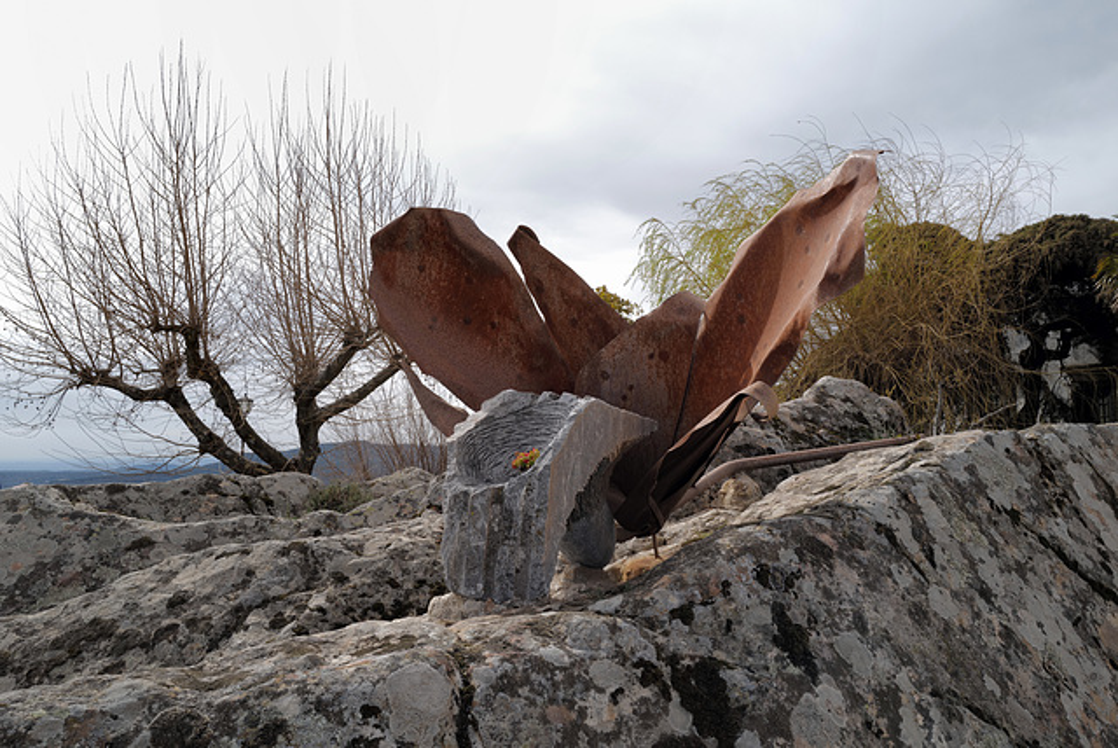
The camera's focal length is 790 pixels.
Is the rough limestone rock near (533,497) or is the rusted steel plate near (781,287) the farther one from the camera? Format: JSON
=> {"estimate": "rusted steel plate"}
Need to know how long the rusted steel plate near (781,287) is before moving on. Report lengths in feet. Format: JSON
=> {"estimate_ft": 4.3}
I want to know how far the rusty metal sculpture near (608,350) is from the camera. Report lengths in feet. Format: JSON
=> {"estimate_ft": 10.9}
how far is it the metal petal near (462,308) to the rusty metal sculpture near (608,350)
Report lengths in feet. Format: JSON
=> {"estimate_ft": 2.3}
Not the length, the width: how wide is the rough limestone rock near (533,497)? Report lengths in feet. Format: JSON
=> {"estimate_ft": 2.5}
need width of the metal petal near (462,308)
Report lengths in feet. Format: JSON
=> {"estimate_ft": 2.0}
